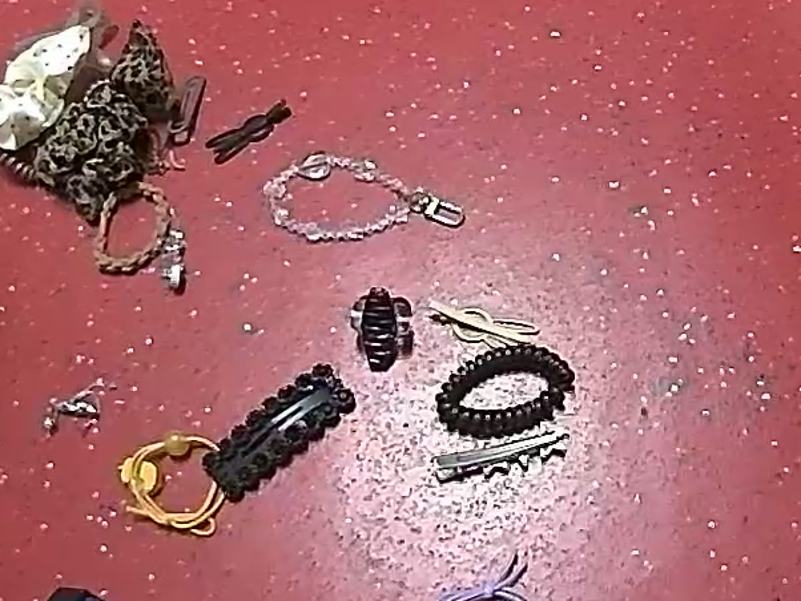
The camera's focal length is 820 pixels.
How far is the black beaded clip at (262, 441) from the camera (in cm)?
41.3
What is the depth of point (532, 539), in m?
0.376
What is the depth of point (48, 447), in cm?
40.9
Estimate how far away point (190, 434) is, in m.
0.407
